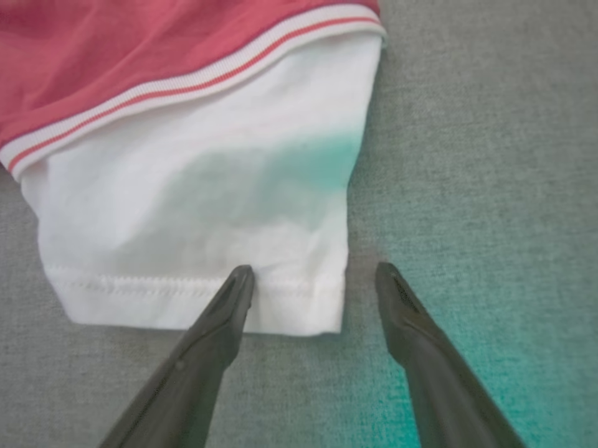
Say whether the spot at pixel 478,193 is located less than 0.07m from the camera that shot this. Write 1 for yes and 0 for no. 0
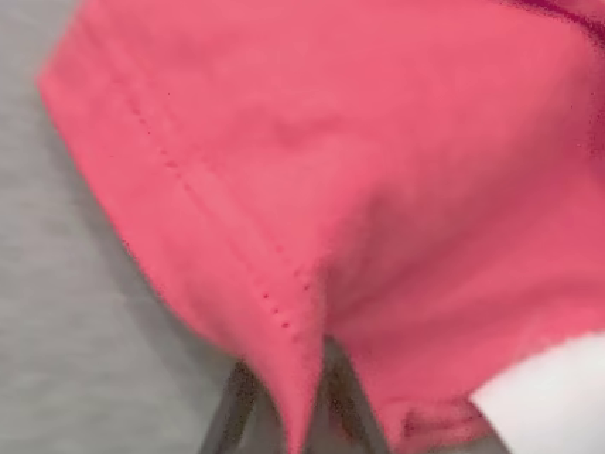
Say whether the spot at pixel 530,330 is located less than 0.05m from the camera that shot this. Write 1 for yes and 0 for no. 0
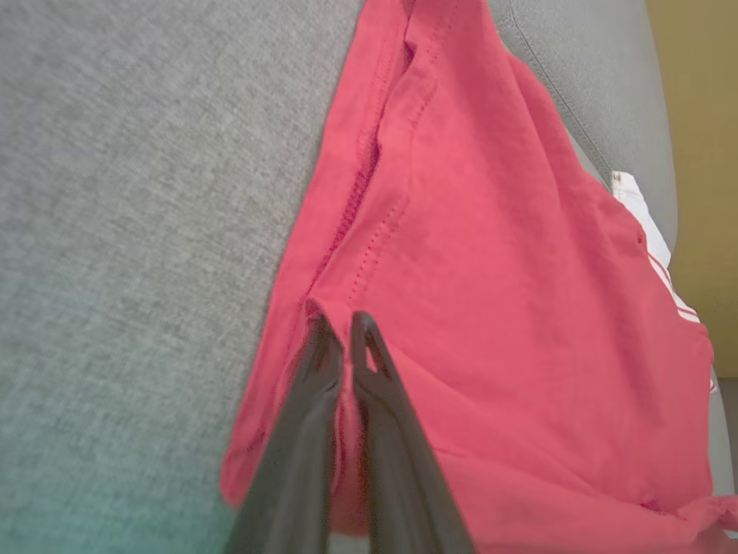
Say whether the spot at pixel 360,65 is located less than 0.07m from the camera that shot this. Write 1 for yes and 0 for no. 0
